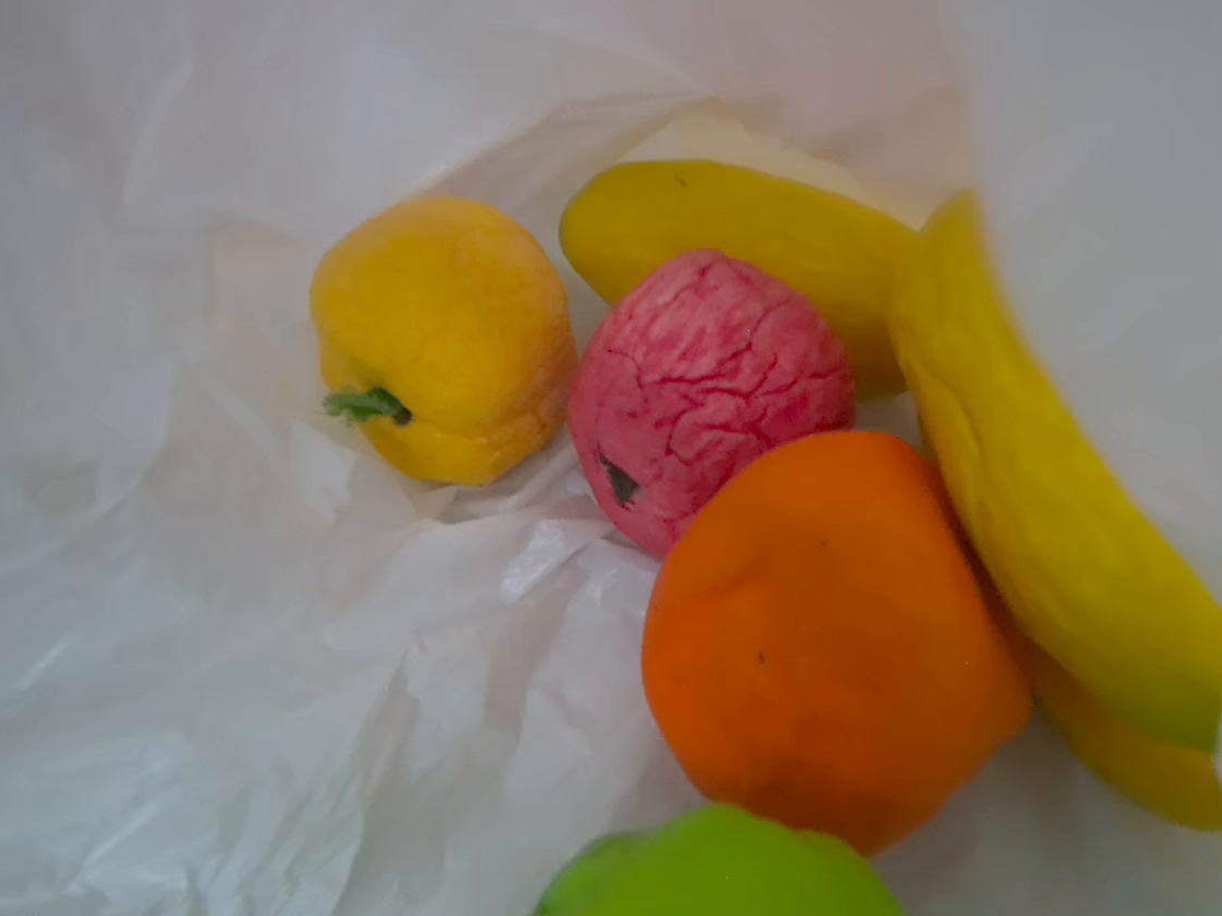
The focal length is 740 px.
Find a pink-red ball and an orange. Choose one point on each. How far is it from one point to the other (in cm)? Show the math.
Pink-red ball: pixel (700, 389), depth ≈ 15.2 cm
Orange: pixel (823, 640), depth ≈ 12.7 cm
Difference in the image plane ≈ 5.0 cm
Depth difference = 15.2 − 12.7 = 2.5 cm
Total distance = √(difference in the image plane² + depth difference²) = √(5.0² + 2.5²) = 5.6 cm
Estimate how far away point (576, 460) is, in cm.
21.3
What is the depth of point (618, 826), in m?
0.16
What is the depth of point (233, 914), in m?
0.15
